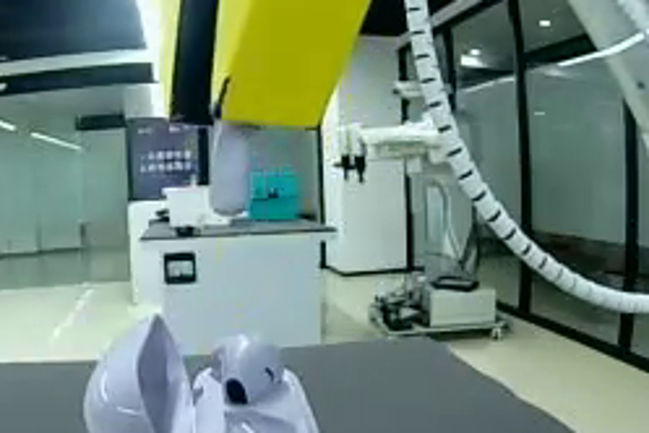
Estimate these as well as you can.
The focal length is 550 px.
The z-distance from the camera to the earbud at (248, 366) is 10.8 cm.
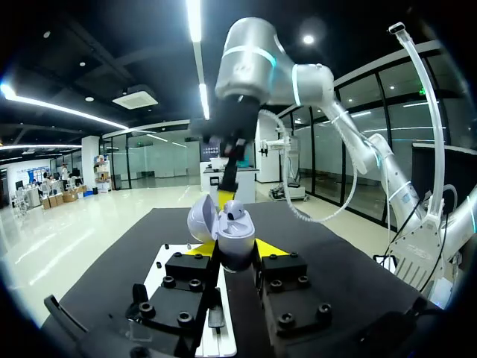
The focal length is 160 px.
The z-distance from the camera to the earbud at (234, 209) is 11.0 cm.
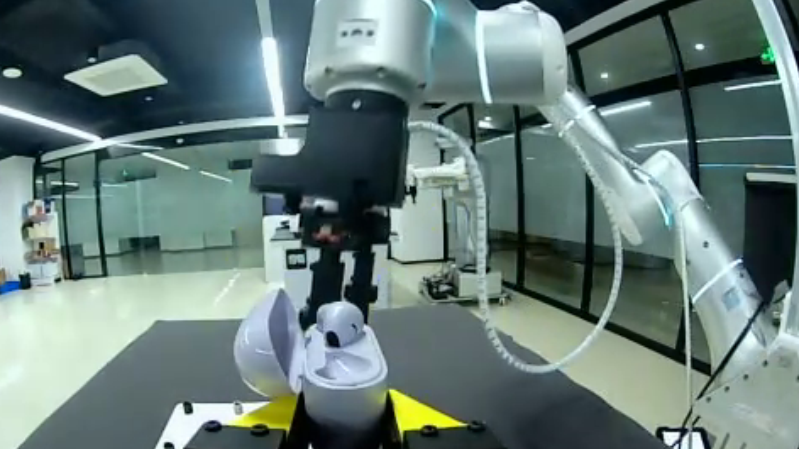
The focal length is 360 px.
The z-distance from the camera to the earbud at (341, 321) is 11.3 cm.
